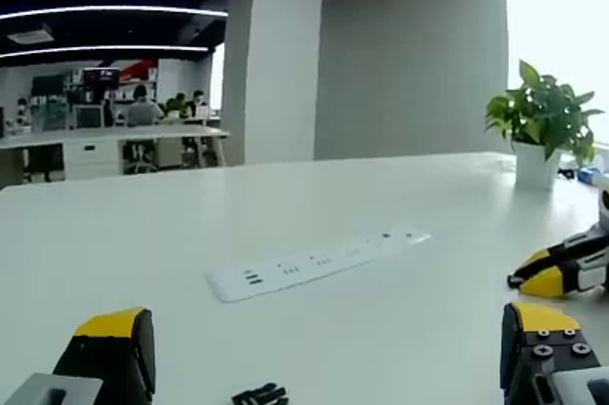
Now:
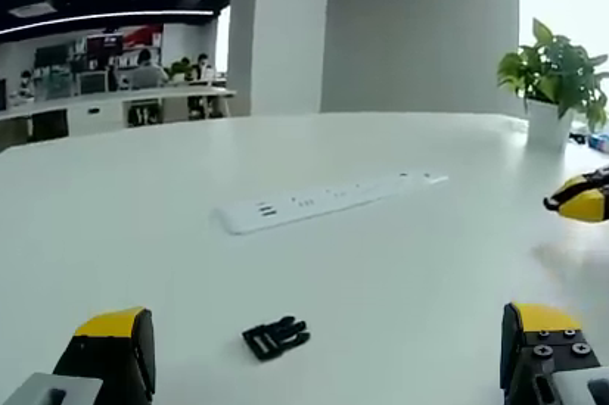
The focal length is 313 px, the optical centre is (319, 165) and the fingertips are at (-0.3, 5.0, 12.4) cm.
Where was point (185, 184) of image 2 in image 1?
[178, 245]
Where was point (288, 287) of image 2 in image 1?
[274, 354]
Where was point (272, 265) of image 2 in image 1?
[258, 334]
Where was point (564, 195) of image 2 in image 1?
[527, 270]
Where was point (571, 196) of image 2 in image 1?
[533, 273]
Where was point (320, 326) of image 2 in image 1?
[299, 391]
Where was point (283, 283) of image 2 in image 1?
[270, 351]
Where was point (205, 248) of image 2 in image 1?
[198, 314]
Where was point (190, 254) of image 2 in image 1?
[185, 319]
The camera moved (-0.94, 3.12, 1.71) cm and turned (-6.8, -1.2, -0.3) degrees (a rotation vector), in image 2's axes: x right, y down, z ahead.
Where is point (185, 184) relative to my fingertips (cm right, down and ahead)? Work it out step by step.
In image 1: (178, 245)
Lens distortion: too large to triangulate
Depth by eye ~ 34.0 cm
Right of the camera ~ -15.6 cm
Down from the camera ~ 2.2 cm
Offset = (right, down, depth) - fingertips = (-15.6, 2.2, 34.0) - (-0.3, 5.0, 12.4) = (-15.3, -2.8, 21.6) cm
Would closing now pinch that exact spot? no
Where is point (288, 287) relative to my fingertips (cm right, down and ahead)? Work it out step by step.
In image 1: (274, 354)
Lens distortion: too large to triangulate
Depth by eye ~ 18.5 cm
Right of the camera ~ -1.9 cm
Down from the camera ~ 7.7 cm
Offset = (right, down, depth) - fingertips = (-1.9, 7.7, 18.5) - (-0.3, 5.0, 12.4) = (-1.6, 2.7, 6.1) cm
Would closing now pinch that exact spot? no
